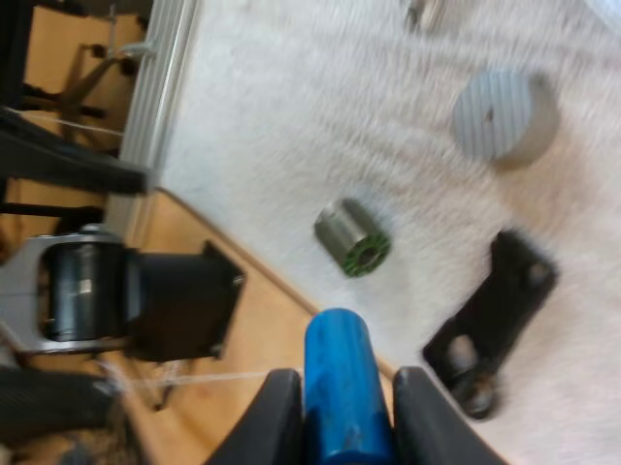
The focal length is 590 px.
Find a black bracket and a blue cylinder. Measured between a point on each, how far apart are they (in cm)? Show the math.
Black bracket: pixel (471, 346), depth ≈ 34.5 cm
Blue cylinder: pixel (347, 430), depth ≈ 9.7 cm
Gap across the image ≈ 8.9 cm
Depth gap = 34.5 - 9.7 = 24.8 cm
Straight-line distance = √(gap across the image² + depth gap²) = √(8.9² + 24.8²) = 26.3 cm
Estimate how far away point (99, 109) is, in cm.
254.9
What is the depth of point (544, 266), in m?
0.32
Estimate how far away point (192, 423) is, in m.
0.59
